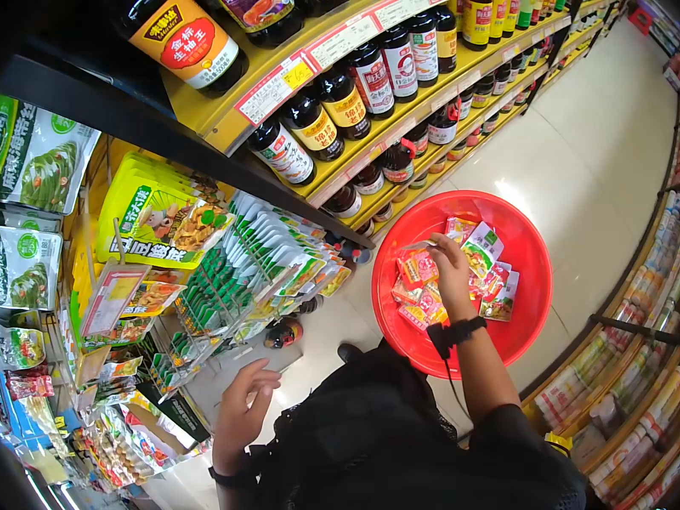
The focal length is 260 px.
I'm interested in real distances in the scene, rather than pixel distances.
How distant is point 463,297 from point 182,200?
0.429 meters

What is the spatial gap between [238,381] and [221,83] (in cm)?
37.2

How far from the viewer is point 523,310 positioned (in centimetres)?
68.2

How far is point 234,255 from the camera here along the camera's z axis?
1.516 feet

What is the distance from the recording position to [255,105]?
0.768 ft

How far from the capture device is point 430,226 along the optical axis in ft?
2.601

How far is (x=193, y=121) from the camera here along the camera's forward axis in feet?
0.769

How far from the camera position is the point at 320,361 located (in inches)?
52.26

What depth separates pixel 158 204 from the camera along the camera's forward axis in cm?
22.6

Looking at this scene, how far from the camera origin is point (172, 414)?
52.2 cm

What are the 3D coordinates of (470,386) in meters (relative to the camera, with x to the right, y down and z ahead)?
(0.208, 0.213, 0.346)

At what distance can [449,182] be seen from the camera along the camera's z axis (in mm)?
1221

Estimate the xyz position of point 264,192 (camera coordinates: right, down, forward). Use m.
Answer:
(-0.115, -0.094, 0.376)

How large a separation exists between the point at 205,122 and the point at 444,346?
49.0 cm

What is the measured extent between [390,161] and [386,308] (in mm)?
441

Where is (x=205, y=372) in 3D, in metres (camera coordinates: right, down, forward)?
(-0.432, 0.368, 0.691)
